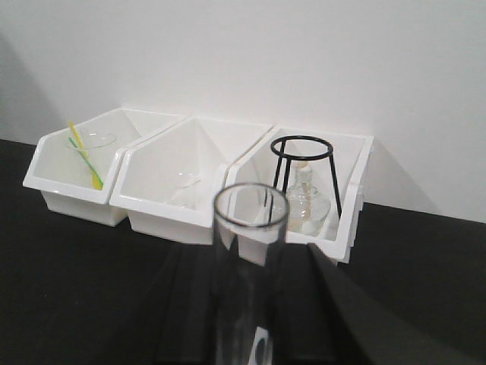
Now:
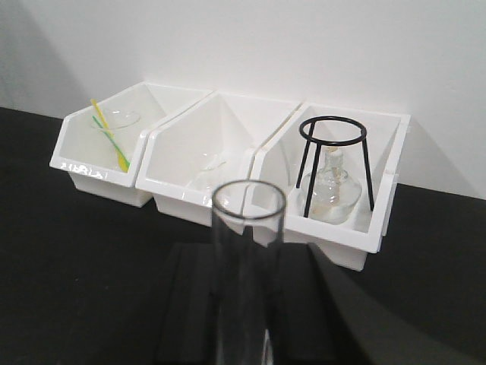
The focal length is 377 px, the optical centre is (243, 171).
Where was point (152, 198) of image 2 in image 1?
[126, 217]
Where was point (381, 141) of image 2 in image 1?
[347, 161]
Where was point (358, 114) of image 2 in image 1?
[324, 135]
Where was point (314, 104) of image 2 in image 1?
[284, 127]
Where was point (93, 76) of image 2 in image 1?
[70, 101]
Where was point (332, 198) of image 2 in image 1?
[303, 212]
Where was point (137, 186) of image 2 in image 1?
[111, 203]
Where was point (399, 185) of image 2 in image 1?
[365, 203]
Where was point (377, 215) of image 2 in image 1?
[343, 224]
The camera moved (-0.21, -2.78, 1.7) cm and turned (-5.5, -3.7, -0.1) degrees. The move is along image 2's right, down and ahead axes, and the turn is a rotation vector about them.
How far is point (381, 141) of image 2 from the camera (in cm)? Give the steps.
Match in image 1: (347, 161)
Lens distortion: small
Corrected for the turn = (347, 161) rotated by (5.5, 3.7, 0.1) degrees = (375, 124)
Disparity in y = 124 - 141 = -17 px
Pixels from centre = 124 - 171 = -47 px
Depth = (focal length * move down - pixels from centre * move ahead) / disparity = (377 * (-2.78) - (-47) * 1.7) / (-17) = (-1048.06 - (-79.9)) / (-17) = -968.16 / (-17) = 57.0 cm
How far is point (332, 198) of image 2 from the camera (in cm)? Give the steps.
Match in image 1: (303, 212)
Lens distortion: small
Corrected for the turn = (303, 212) rotated by (5.5, 3.7, 0.1) degrees = (328, 176)
Disparity in y = 176 - 198 = -22 px
Pixels from centre = 176 - 171 = 5 px
Depth = (focal length * move down - pixels from centre * move ahead) / disparity = (377 * (-2.78) - 5 * 1.7) / (-22) = (-1048.06 - 8.5) / (-22) = -1056.56 / (-22) = 48.0 cm
